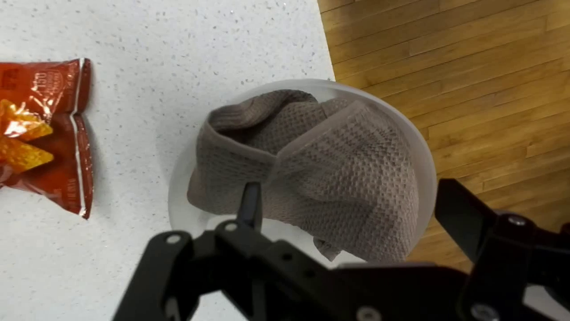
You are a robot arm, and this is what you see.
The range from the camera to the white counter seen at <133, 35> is 0.257 m.
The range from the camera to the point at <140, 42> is 0.260 m.
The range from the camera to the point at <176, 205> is 0.231 m.
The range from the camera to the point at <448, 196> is 0.148 m.
